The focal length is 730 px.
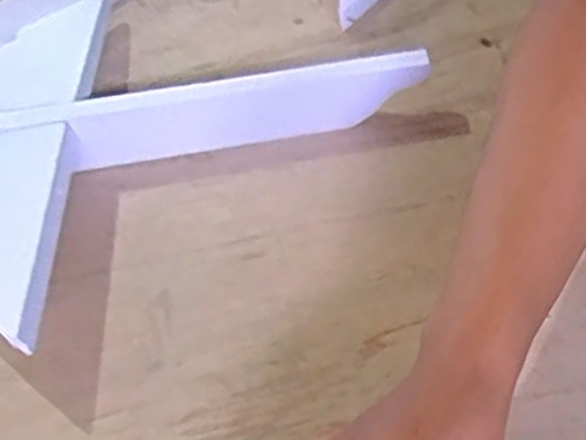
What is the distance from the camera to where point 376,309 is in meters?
0.47

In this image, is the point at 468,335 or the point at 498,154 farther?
the point at 498,154

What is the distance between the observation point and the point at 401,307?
1.531 feet

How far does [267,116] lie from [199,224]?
3.86 inches

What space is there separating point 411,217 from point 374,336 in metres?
0.10

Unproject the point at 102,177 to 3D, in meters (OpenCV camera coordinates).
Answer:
(-0.134, -0.031, 0.589)

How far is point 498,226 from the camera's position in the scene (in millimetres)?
359

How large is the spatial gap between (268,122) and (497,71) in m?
0.19

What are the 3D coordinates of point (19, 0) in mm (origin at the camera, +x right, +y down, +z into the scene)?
(-234, -194, 730)

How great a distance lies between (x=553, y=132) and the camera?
1.207 ft

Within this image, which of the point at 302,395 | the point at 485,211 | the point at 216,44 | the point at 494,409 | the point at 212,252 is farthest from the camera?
the point at 216,44

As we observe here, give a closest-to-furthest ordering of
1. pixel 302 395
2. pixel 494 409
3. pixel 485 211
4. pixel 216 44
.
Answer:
pixel 494 409
pixel 485 211
pixel 302 395
pixel 216 44

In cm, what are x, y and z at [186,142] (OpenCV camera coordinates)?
(-7.6, -5.8, 58.8)

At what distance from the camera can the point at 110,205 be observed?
572mm

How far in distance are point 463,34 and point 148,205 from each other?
0.964 ft

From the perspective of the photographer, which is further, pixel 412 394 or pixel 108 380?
pixel 108 380

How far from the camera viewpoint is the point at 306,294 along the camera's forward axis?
19.19 inches

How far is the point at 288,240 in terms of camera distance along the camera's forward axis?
0.52 meters

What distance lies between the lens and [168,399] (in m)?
0.46

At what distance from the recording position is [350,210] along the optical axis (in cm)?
52.2

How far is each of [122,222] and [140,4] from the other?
26.5 centimetres

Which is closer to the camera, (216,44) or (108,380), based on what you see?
(108,380)

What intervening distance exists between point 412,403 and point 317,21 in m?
0.43
